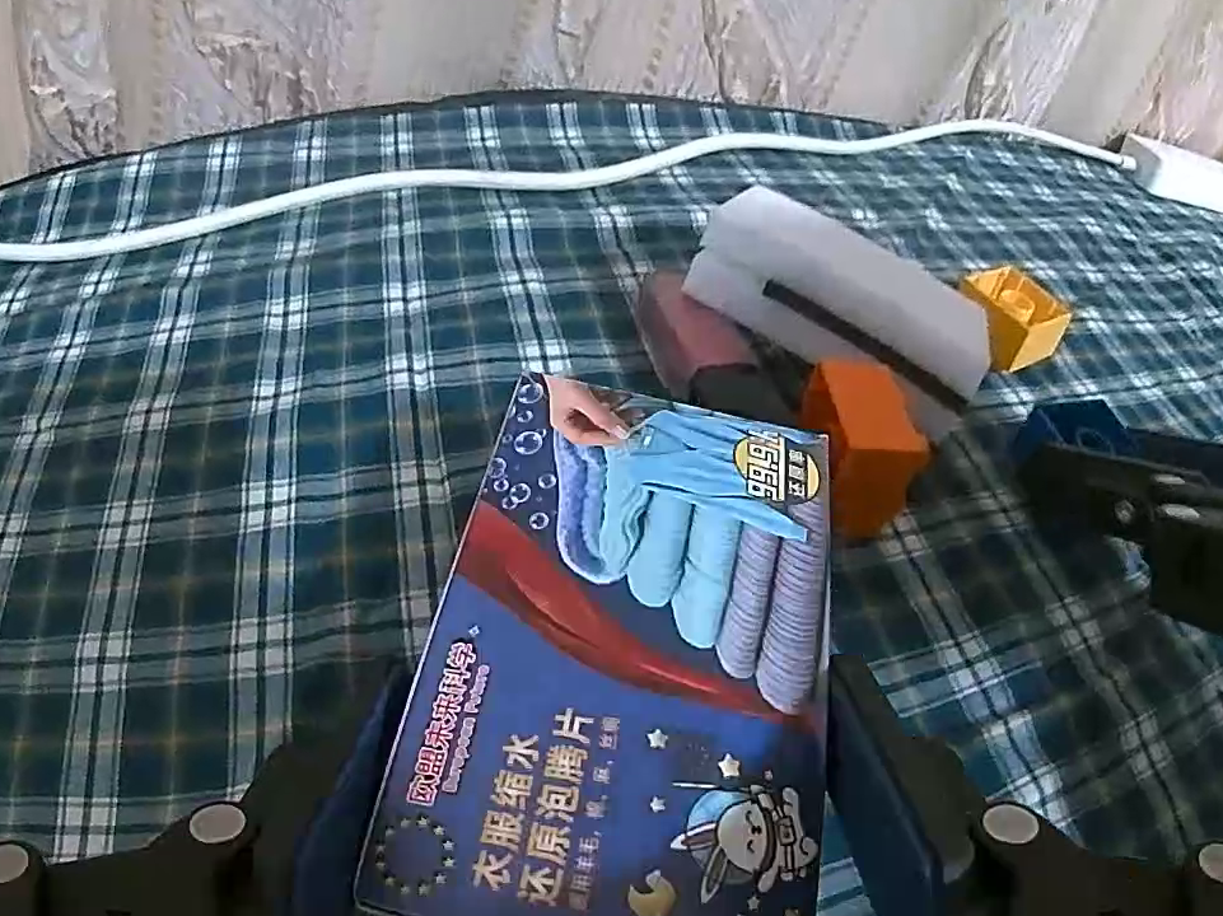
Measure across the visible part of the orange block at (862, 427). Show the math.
Physical span ~ 4.0 cm
Edges: (841, 359), (890, 519)
Apparent span = sqrt((890 - 841)**2 + (519 - 359)**2) = 167 px
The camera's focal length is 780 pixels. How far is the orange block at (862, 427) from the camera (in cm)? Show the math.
Distance from the camera = focal length * physical span / apparent span = 780 * 4.0 / 167 = 18.7 cm
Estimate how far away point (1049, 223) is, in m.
0.34
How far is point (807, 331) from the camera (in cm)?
20.0
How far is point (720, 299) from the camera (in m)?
0.21
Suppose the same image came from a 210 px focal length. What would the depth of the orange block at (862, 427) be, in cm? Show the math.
Distance from the camera = focal length * physical span / apparent span = 210 * 4.0 / 167 = 5.0 cm
